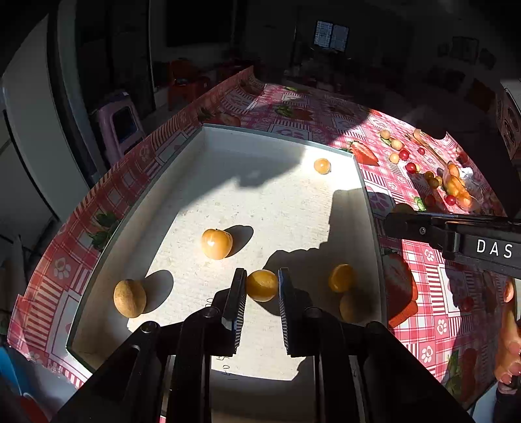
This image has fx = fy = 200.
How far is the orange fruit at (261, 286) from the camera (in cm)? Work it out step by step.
Real size ≈ 1.9 cm
Opposite edges: (261, 269), (261, 302)
Apparent size = 302 − 269 = 33 px
Depth = focal length × real size / apparent size = 200 × 1.9 / 33 = 11.5 cm
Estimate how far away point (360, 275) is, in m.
0.16
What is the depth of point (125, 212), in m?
0.17
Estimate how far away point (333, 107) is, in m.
0.47
